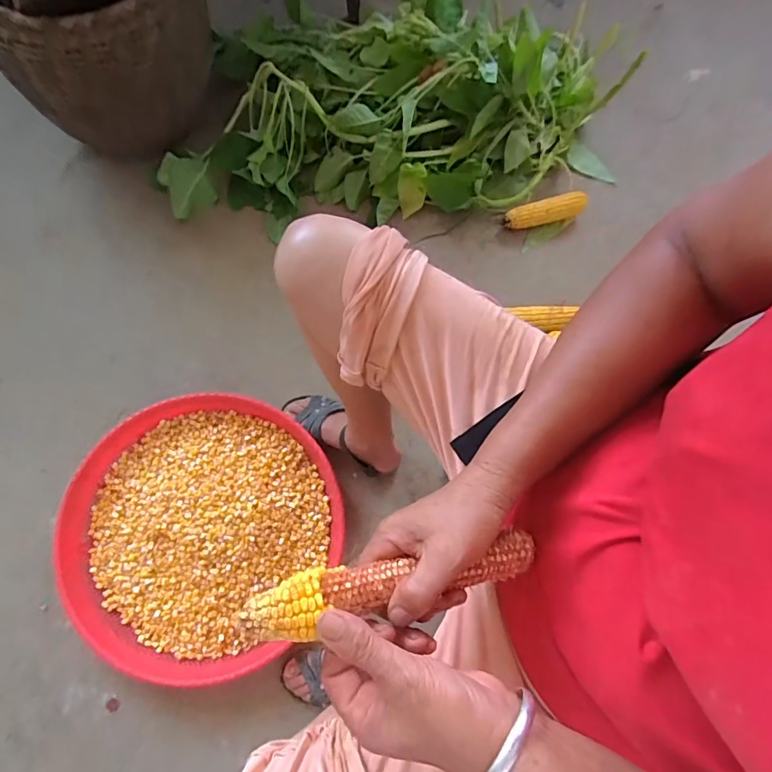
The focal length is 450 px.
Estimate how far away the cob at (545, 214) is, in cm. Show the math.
Edge pixels: (502, 223), (587, 201)
Actual size: about 19.0 cm
Size in the image = sqrt((587 - 502)^2 + (223 - 201)^2) = 88 px
Distance = focal length * actual size / size in the image = 450 * 19.0 / 88 = 97.2 cm
